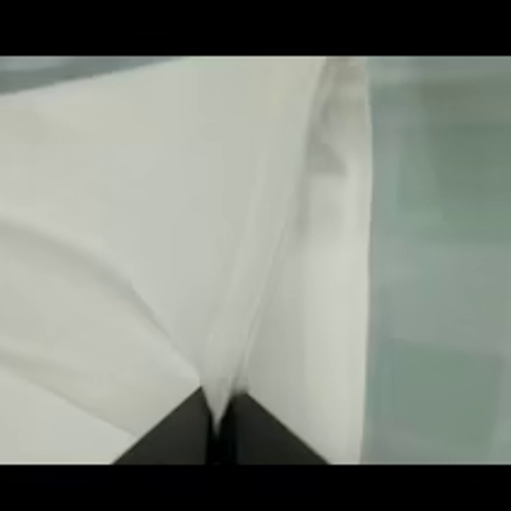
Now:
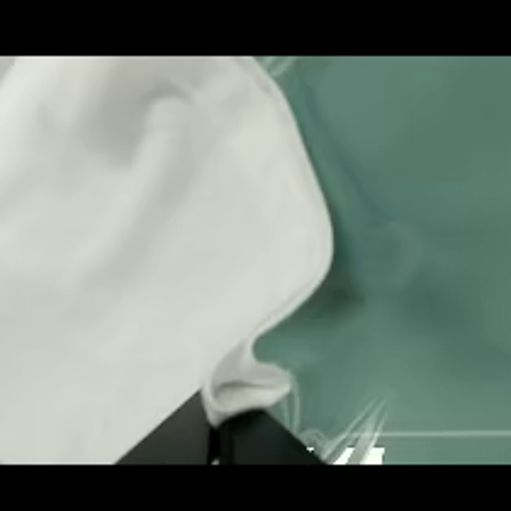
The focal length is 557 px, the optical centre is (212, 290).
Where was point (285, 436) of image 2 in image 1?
on the gripper
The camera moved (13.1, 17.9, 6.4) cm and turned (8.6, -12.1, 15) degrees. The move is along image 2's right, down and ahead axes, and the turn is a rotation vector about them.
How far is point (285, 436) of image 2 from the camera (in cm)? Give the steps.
Same point in image 1: it moves with the camera, so can't triangulate
Depth ≈ 14.8 cm
